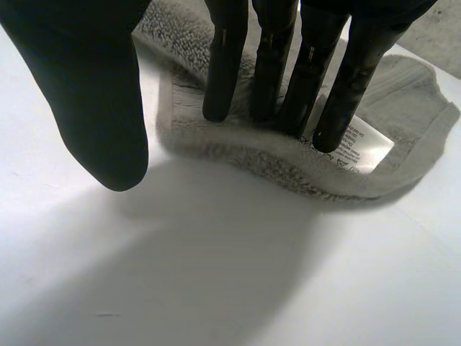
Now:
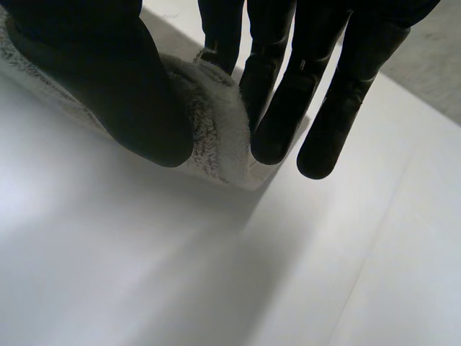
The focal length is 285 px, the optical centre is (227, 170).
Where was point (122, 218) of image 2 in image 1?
[164, 263]
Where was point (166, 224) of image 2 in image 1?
[232, 281]
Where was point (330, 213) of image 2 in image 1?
out of view
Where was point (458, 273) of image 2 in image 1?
out of view
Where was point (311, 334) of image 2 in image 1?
out of view
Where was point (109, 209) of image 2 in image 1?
[144, 247]
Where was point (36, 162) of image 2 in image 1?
[47, 165]
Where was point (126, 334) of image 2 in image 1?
out of view
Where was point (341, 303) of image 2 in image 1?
out of view
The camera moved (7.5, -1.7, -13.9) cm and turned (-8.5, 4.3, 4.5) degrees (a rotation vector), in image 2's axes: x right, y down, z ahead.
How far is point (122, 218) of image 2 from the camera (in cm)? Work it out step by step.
In image 1: (164, 263)
Lens distortion: small
Without the rotation = (164, 263) rotated by (8.5, -4.3, -4.5) degrees = (150, 225)
Disparity in x = 150 - 122 = 28 px
Pixels from centre = 150 - 227 = -77 px
Depth = (focal length · move right - pixels from centre · move ahead) / disparity = (285 · 7.5 - (-77) · (-13.9)) / 28 = (2137.5 - 1070.3) / 28 = 1067.2 / 28 = 38.1 cm
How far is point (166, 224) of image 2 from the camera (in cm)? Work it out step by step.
In image 1: (232, 281)
Lens distortion: small
Without the rotation = (232, 281) rotated by (8.5, -4.3, -4.5) degrees = (218, 235)
Disparity in x = 218 - 166 = 52 px
Pixels from centre = 218 - 227 = -9 px
Depth = (focal length · move right - pixels from centre · move ahead) / disparity = (285 · 7.5 - (-9) · (-13.9)) / 52 = (2137.5 - 125.1) / 52 = 2012.4 / 52 = 38.7 cm
